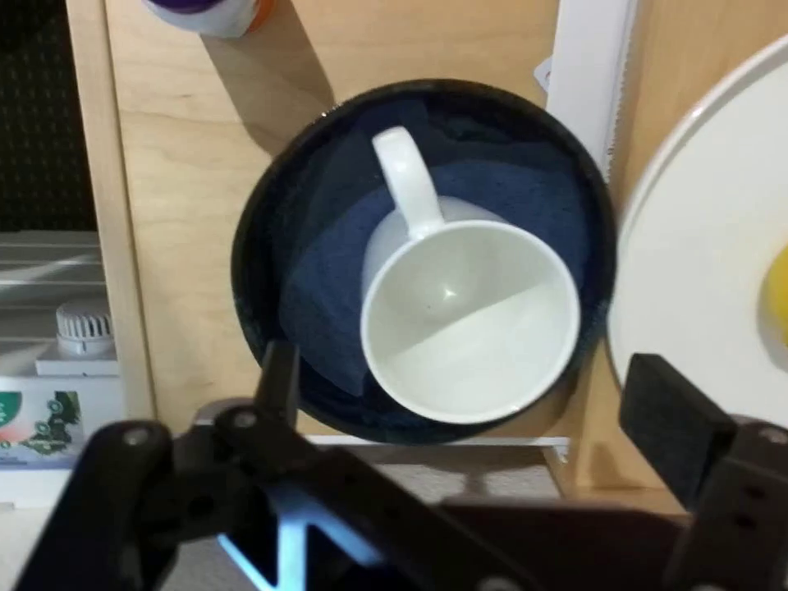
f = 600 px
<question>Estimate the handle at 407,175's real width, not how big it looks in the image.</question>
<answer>Something like 0.7 in.</answer>
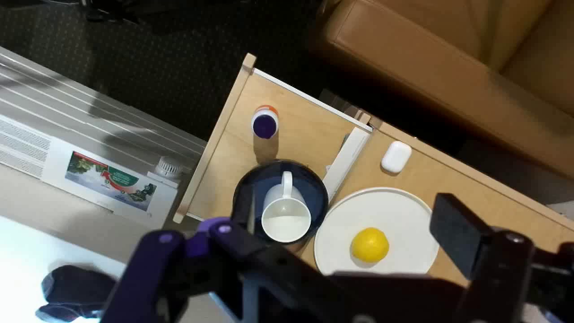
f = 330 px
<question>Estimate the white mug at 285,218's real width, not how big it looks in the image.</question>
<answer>Something like 3.6 in.</answer>
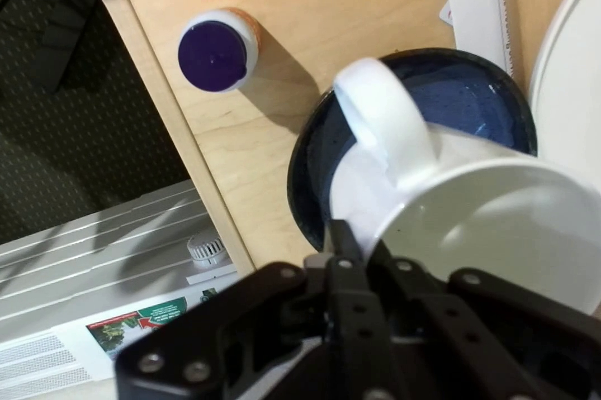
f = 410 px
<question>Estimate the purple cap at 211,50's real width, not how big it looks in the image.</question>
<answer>Something like 1.6 in.</answer>
